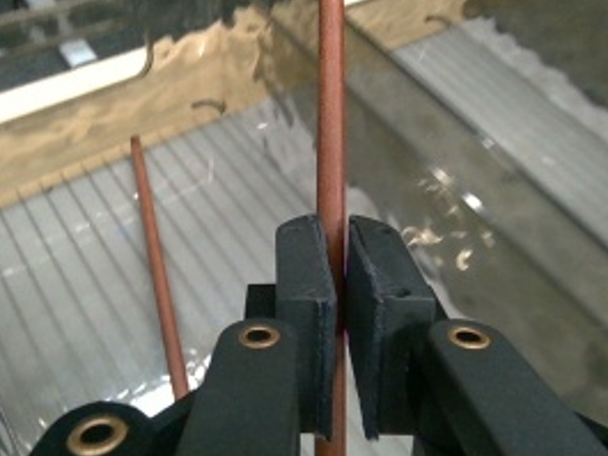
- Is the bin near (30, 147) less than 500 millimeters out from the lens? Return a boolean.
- true
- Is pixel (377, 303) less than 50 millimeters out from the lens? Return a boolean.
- false
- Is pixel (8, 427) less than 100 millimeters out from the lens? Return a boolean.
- false
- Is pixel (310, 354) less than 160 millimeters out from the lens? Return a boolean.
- true
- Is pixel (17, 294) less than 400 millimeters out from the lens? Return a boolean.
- true
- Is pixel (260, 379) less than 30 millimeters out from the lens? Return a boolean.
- false
